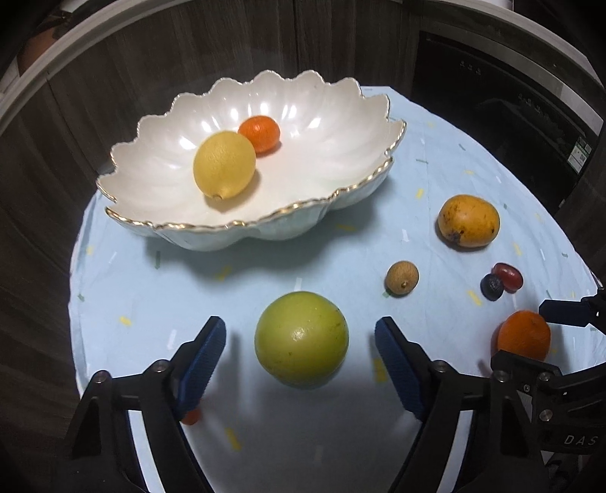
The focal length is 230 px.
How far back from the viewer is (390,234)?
17.7 cm

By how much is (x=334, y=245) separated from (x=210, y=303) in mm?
99

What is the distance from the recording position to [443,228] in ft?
0.531

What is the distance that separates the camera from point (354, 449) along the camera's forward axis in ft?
0.319

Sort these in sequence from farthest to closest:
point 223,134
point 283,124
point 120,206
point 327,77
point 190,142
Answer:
point 327,77 > point 283,124 > point 190,142 > point 223,134 > point 120,206

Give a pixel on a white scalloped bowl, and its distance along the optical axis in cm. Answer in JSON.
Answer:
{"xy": [341, 125], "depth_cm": 23.1}

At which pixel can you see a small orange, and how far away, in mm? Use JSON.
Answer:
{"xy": [260, 134], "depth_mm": 207}

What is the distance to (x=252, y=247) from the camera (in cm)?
17.4

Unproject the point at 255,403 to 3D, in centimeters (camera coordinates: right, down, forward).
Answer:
(-2.6, 8.5, 11.6)

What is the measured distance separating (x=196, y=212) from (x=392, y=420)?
215 millimetres

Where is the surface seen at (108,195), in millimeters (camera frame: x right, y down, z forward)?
(-153, -50, 135)

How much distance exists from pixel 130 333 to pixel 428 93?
2.887 ft

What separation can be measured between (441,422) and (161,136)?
330mm

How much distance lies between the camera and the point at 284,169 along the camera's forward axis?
216mm

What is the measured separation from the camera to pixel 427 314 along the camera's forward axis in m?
0.139

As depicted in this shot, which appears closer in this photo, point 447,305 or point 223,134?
point 447,305

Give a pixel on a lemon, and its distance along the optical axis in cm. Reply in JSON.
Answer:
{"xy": [224, 164], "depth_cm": 16.0}

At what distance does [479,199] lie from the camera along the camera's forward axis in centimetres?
15.5

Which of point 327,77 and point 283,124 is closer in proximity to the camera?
point 283,124

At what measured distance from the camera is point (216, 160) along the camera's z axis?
158 millimetres

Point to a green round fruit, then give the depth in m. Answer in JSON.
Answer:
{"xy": [301, 338], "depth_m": 0.097}
